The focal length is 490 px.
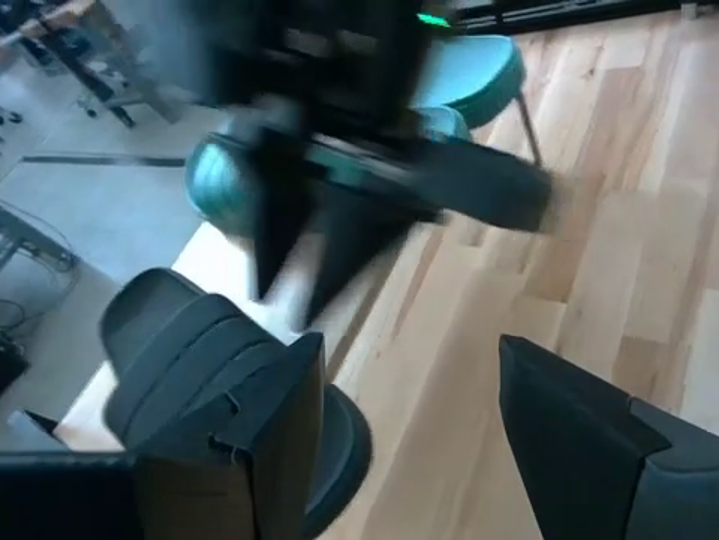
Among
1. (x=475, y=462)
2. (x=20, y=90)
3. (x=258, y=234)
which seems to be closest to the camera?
(x=258, y=234)

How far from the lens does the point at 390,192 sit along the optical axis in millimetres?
189

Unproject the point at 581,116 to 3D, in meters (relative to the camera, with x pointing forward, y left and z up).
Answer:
(0.501, -0.233, 0.161)

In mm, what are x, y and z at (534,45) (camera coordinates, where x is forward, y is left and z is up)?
(604, -220, 282)

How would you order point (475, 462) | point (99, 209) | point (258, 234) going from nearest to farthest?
point (258, 234) < point (475, 462) < point (99, 209)

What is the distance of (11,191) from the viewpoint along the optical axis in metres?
3.788

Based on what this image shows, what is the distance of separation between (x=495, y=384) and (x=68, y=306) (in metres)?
2.725

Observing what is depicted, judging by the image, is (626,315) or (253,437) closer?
(253,437)

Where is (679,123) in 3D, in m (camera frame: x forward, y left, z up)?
(0.438, -0.297, 0.136)

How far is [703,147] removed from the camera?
1.352 feet

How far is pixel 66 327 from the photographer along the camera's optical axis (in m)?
2.459

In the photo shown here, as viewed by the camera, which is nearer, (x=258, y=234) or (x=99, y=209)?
(x=258, y=234)

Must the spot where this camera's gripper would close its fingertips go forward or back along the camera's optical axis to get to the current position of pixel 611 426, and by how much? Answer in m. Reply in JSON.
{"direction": "back", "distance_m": 0.045}

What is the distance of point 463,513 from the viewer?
34.1cm

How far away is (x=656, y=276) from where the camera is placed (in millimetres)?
368

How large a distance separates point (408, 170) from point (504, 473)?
10.21 inches

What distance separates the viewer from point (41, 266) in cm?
277.5

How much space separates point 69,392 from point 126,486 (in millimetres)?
2489

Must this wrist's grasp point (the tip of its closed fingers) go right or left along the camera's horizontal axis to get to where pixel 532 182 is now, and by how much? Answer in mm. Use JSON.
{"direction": "right", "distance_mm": 45}

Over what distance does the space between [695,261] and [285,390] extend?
392 mm

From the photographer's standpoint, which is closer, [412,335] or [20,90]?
[412,335]

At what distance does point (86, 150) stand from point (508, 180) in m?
4.010

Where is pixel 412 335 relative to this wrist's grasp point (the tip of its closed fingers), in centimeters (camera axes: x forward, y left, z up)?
(33.8, -3.6, -4.0)

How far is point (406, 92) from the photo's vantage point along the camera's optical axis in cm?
17.9

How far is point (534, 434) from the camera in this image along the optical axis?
0.085 meters

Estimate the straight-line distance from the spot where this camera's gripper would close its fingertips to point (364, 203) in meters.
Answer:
0.100

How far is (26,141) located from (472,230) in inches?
172.14
